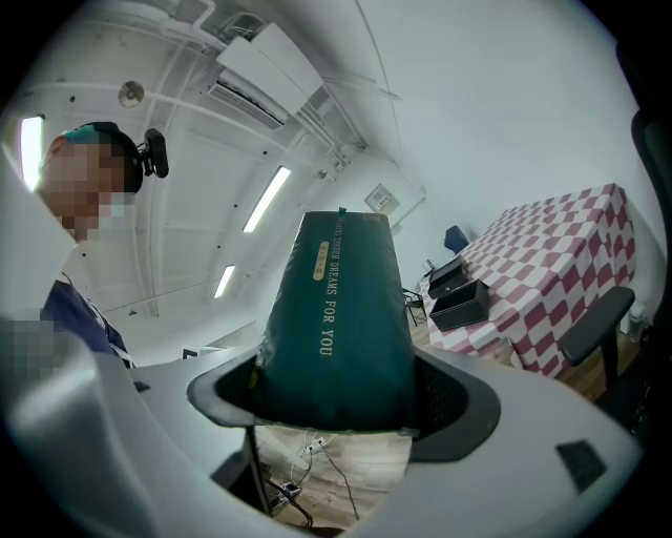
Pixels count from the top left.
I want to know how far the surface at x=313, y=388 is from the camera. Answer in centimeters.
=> Looks like 6.4 cm.
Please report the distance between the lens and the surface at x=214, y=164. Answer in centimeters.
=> The surface at x=214, y=164 sits about 164.0 cm away.
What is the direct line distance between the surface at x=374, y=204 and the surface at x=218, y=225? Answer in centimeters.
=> Looks like 295.2 cm.
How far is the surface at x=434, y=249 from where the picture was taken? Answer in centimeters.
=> Estimated at 261.7 cm.
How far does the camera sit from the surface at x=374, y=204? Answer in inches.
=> Depth: 113.9 in.
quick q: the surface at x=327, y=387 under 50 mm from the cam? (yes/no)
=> No
